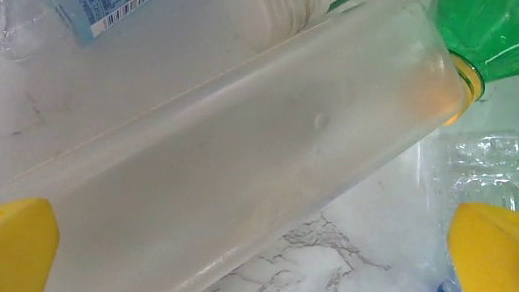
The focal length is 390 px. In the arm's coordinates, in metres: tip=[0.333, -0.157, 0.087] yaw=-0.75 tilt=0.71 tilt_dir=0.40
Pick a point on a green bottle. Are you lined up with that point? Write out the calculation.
Green bottle: at (502, 15)
Going straight down, the gripper lands at: (194, 189)
Error right in the image ≈ 0.123 m
Error up in the image ≈ 0.075 m
Image right, in the arm's axes = (cos(yaw), sin(yaw)) = (cos(-0.75), sin(-0.75)) = (0.732, -0.682)
Image up, in the arm's axes = (-sin(yaw), cos(yaw)) = (0.682, 0.732)
Move = error right · image right + error up · image up = 0.123 · (0.732, -0.682) + 0.075 · (0.682, 0.732) = (0.141, -0.029) m
Goal = tip + move = (0.333, -0.157) + (0.141, -0.029) = (0.474, -0.186) m
Length of the move = √(0.141² + (-0.029)²) = 0.144 m
Lined up (within 0.02 m)? 0.144 ≥ 0.02, so no
